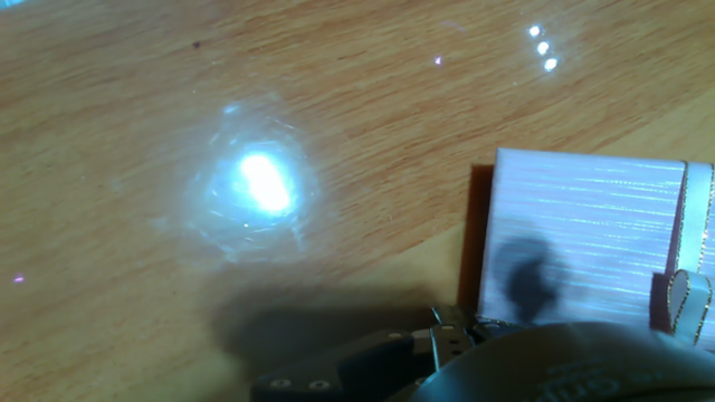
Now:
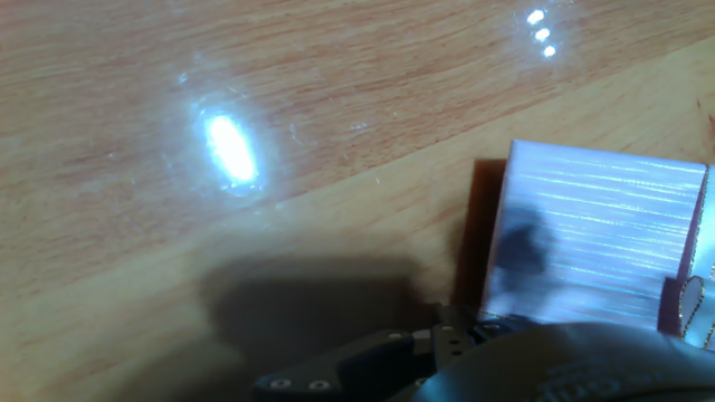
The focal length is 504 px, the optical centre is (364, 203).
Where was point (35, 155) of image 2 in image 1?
[180, 233]
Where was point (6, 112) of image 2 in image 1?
[151, 195]
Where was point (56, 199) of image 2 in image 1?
[202, 271]
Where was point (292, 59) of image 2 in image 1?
[398, 118]
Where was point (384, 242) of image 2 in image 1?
hidden
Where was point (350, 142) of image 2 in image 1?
[457, 189]
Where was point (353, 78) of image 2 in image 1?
[454, 129]
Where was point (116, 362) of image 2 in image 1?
out of view
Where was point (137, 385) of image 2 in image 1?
out of view
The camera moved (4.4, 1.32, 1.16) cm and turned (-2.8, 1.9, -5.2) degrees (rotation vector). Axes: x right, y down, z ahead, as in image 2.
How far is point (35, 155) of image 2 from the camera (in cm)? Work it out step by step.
In image 1: (180, 233)
Lens distortion: small
Corrected for the turn = (180, 233) rotated by (2.8, -1.9, 5.2) degrees = (160, 191)
Shift in x = 160 - 35 = 125 px
Pixels from centre = 160 - 364 = -204 px
Depth = (focal length * move right - pixels from centre * move ahead) / shift = (504 * 4.4 - (-204) * 1.16) / 125 = (2217.6 - (-236.64)) / 125 = 2454.24 / 125 = 19.6 cm
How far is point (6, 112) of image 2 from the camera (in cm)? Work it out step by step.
In image 1: (151, 195)
Lens distortion: small
Corrected for the turn = (151, 195) rotated by (2.8, -1.9, 5.2) degrees = (133, 150)
Shift in x = 133 - 6 = 127 px
Pixels from centre = 133 - 364 = -231 px
Depth = (focal length * move right - pixels from centre * move ahead) / shift = (504 * 4.4 - (-231) * 1.16) / 127 = (2217.6 - (-267.96)) / 127 = 2485.56 / 127 = 19.6 cm
